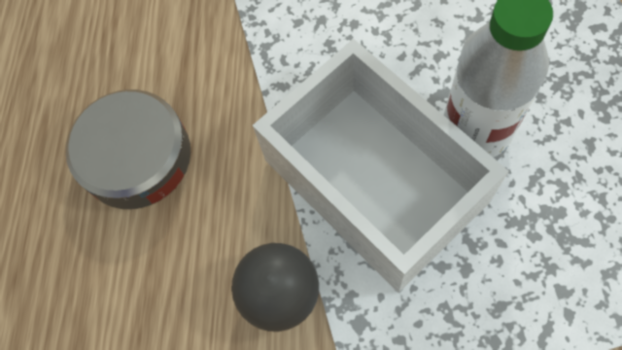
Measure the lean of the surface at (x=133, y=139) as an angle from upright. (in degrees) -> 90
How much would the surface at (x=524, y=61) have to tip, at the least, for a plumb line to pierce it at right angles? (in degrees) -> 68
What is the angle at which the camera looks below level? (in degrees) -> 69
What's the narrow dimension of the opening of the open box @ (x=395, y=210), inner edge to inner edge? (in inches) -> 3
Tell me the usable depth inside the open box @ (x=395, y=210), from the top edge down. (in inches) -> 2
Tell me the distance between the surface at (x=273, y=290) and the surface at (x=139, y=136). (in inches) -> 6
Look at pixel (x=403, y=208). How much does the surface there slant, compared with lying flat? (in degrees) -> 0
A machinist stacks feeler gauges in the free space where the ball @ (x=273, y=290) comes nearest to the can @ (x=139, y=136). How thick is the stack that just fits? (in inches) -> 3
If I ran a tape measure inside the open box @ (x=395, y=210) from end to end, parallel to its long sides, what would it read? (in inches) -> 5
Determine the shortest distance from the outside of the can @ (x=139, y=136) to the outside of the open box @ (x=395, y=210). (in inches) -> 2
